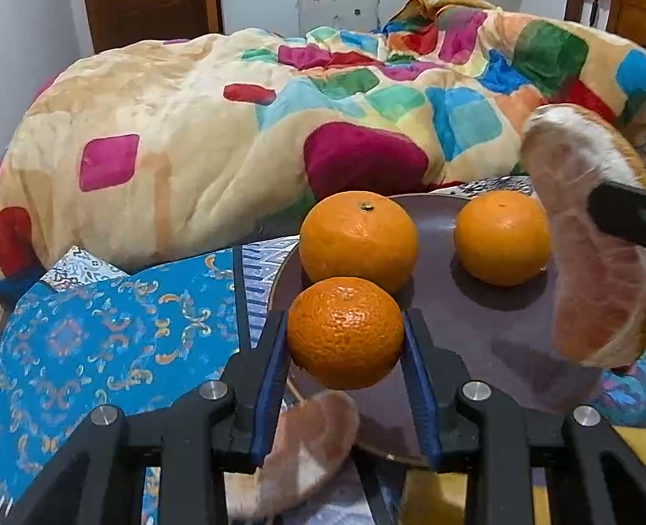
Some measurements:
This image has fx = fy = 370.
Determine whether point (104, 39) is positioned farther from the camera than point (122, 150). Return a boolean.
true
What distance separates point (481, 108) from the camera? Measure in millimeters.
I'd estimate 496mm.
what depth is point (638, 416) at
Measure in millimeters.
Maybe 142mm.
distance camera point (190, 358)
Measure in millimeters.
Depth: 203mm.
